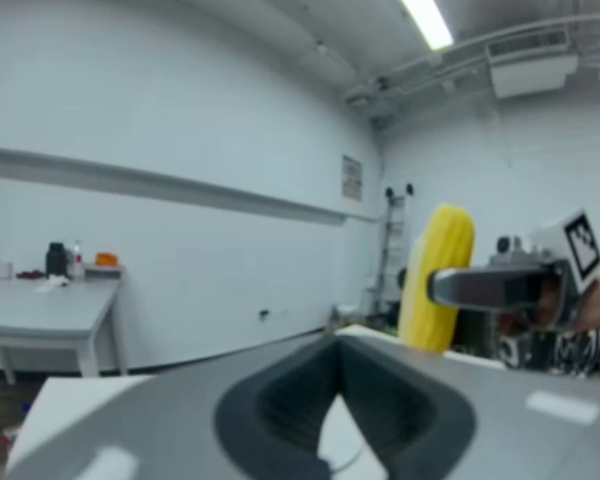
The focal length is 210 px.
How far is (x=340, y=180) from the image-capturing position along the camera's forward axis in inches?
100.29

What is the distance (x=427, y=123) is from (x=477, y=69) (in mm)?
1045

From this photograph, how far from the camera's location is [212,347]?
66.99 inches

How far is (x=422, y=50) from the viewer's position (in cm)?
171.4

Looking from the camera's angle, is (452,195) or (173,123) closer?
(173,123)

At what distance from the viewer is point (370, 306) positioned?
2.94 metres

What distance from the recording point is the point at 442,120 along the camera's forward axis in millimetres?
2331

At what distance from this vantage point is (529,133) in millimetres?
1469

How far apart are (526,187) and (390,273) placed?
204.4cm

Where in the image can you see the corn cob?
(447, 237)

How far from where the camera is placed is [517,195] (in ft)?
5.37

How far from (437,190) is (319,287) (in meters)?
1.97

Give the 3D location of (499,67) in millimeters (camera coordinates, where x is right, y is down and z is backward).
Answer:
(1901, -1721, -1190)

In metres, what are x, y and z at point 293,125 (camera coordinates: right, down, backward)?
(-0.094, -1.190, -2.077)

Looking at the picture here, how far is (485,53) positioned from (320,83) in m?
1.95

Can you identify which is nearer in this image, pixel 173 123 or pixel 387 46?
pixel 173 123

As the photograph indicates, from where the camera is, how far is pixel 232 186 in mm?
1730
